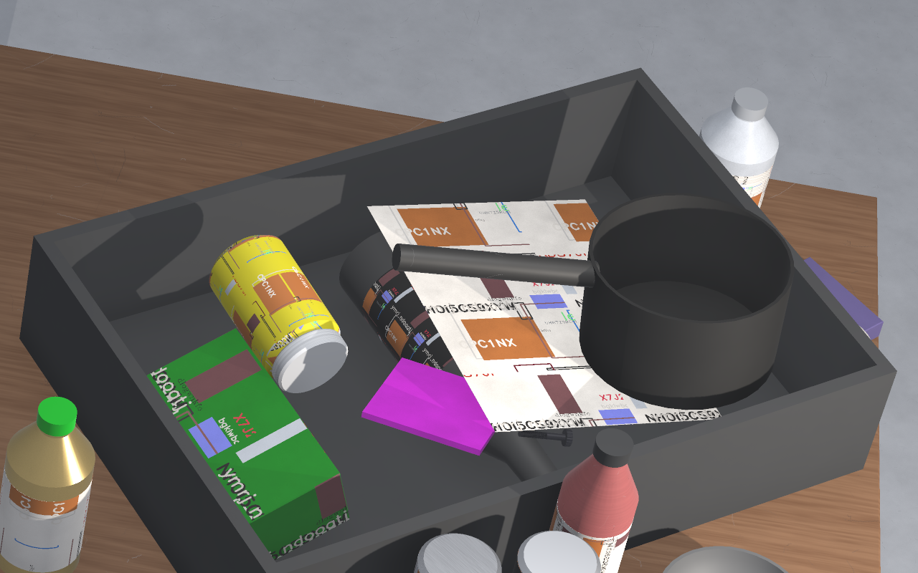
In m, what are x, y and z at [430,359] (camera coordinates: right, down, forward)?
(-0.023, 0.061, 3.421)

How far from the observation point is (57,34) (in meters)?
4.919

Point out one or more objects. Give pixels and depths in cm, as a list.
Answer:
- pot (660, 296): 349.1 cm
- tile (431, 407): 334.1 cm

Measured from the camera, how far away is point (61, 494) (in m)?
3.186

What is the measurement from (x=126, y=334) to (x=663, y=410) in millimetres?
457

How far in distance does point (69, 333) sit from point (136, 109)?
377 millimetres

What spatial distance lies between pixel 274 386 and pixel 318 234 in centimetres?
25.5

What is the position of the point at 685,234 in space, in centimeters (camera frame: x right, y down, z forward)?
(19.1, -4.4, 347.8)

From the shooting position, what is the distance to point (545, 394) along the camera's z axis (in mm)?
3372

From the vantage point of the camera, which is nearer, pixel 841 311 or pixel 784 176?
pixel 841 311

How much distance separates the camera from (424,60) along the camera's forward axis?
196.81 inches

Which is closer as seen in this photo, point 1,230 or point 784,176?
point 1,230

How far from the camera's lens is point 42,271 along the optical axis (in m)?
3.367

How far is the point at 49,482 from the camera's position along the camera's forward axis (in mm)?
3176

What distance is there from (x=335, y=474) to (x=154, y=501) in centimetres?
14.9

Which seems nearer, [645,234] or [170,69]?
[645,234]

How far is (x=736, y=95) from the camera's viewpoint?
359.5 cm

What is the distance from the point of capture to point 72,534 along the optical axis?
3.231m
